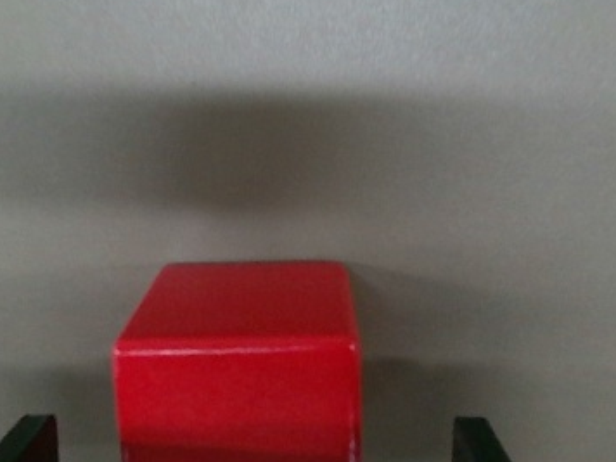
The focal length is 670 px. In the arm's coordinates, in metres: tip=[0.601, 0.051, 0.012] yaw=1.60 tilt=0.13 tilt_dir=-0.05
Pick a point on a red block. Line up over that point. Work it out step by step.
Red block: at (239, 426)
Spot straight below the gripper: (257, 432)
Offset right in the picture ~ -0.001 m
Offset up in the picture ~ 0.018 m
Picture right, in the arm's axes = (cos(yaw), sin(yaw)) = (cos(1.60), sin(1.60)) = (-0.029, 1.000)
Picture up, in the arm's axes = (-sin(yaw), cos(yaw)) = (-1.000, -0.029)
Move = offset right * picture right + offset up * picture up = -0.001 * (-0.029, 1.000) + 0.018 * (-1.000, -0.029) = (-0.018, -0.002) m
New position = tip + move = (0.601, 0.051) + (-0.018, -0.002) = (0.583, 0.049) m
Length of the move = sqrt((-0.018)**2 + (-0.002)**2) = 0.018 m
Lined up to begin with (within 0.02 m)? 0.018 < 0.02, so yes
